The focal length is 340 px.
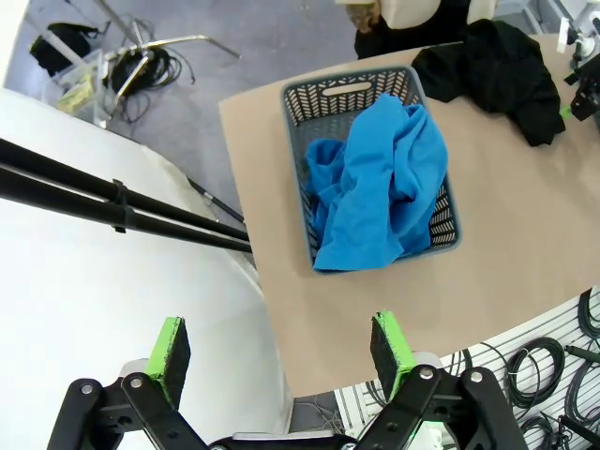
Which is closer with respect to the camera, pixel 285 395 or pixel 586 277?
pixel 586 277

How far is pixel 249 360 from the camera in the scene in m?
1.01

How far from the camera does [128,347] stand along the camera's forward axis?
0.53 meters

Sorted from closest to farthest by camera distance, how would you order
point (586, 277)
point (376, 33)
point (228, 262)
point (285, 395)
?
point (586, 277)
point (376, 33)
point (285, 395)
point (228, 262)

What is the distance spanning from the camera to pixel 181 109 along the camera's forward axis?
165.2 cm

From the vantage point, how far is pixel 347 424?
69.1cm

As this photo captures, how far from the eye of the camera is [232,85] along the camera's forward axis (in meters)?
1.62

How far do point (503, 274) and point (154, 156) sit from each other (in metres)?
1.60

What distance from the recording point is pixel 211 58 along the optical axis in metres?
1.67

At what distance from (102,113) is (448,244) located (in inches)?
73.90

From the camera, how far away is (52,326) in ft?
1.31

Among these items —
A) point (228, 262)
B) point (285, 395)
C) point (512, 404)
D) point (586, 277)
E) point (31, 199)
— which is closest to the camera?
point (31, 199)

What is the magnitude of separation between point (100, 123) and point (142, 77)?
0.36 meters

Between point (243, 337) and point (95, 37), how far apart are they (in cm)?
228.2

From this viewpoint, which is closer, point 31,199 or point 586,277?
point 31,199

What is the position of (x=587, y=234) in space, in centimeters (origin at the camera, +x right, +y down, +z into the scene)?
(60.8, 1.7, 53.1)

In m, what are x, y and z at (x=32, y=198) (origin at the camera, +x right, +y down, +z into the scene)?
(-0.247, -0.026, 0.245)

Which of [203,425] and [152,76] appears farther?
[152,76]

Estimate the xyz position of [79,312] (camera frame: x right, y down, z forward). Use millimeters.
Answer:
(-370, 145, 477)

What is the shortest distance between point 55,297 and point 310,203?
1.482 ft

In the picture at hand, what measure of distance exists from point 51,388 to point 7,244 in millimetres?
260

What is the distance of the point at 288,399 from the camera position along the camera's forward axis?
4.065ft

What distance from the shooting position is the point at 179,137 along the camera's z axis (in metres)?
1.63
